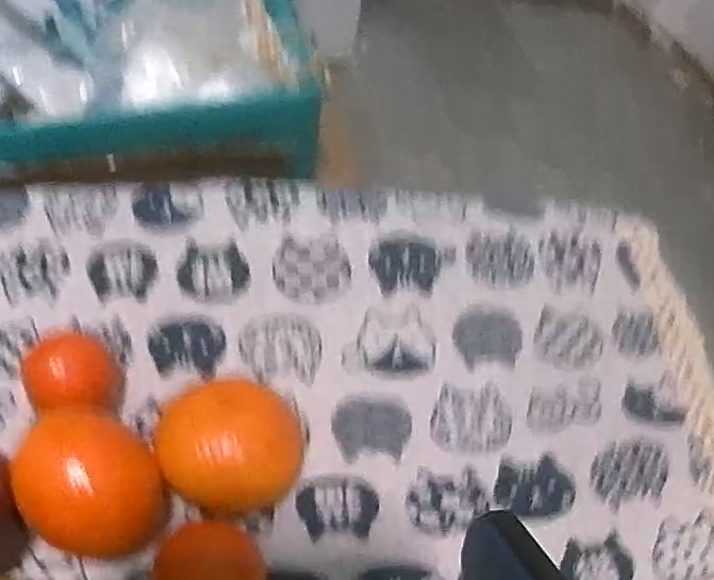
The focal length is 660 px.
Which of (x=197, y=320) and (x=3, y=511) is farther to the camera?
(x=197, y=320)

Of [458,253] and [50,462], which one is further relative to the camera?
[458,253]

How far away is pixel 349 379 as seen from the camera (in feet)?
1.101

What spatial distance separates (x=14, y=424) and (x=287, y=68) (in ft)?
1.143

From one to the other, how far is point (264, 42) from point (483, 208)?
0.711ft

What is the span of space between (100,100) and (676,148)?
3.743ft

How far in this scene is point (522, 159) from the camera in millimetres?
1103

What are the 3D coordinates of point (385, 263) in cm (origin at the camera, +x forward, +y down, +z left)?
(35.5, -1.4, -1.6)

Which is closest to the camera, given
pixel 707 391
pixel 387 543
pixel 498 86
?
pixel 387 543

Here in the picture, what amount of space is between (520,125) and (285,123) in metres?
0.770

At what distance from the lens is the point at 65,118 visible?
1.492ft

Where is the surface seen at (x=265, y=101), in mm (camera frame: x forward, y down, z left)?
(500, -148, 67)

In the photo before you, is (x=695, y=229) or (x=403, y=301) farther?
(x=695, y=229)

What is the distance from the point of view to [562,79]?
1322mm

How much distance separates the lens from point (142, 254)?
34.7 centimetres

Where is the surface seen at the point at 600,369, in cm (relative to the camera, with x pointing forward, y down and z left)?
(34.3, 4.1, -13.6)

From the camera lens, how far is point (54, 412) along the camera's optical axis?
0.244m

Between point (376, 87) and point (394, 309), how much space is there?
910 mm

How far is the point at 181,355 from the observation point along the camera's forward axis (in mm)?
329

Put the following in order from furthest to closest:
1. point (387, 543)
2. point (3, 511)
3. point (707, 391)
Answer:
point (707, 391) > point (387, 543) > point (3, 511)

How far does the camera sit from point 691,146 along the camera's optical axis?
4.081ft

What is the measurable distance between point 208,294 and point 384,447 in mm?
123

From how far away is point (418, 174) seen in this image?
103.0cm
